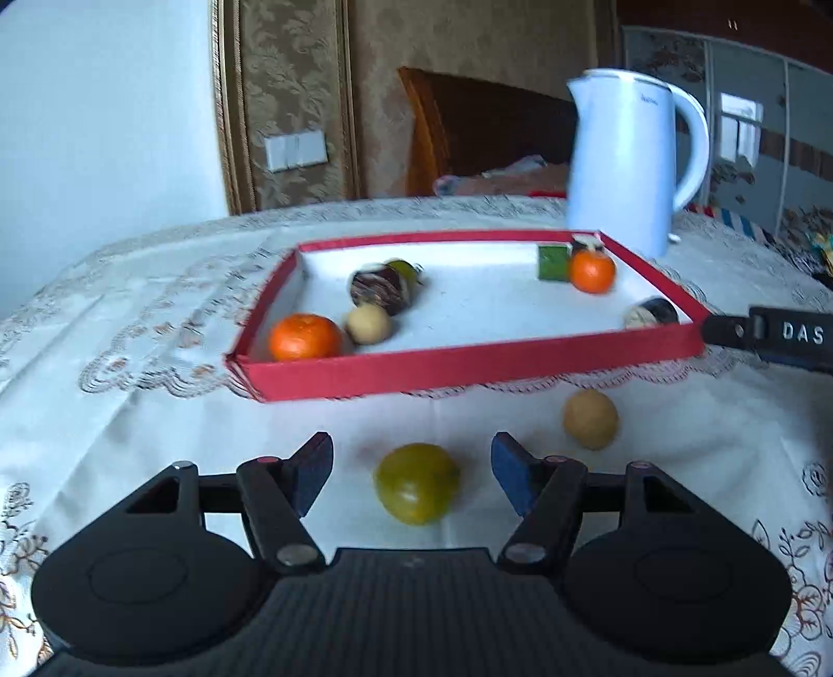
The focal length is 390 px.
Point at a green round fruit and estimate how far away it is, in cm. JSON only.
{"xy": [417, 478], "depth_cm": 13.6}
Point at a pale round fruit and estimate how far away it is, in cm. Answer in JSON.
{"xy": [591, 417], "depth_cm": 17.4}
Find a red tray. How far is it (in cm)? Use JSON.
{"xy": [527, 358], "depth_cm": 21.9}
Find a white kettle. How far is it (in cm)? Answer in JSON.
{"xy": [623, 193], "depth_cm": 39.9}
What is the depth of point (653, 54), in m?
2.256
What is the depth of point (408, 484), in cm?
13.5
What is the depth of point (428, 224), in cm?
51.2
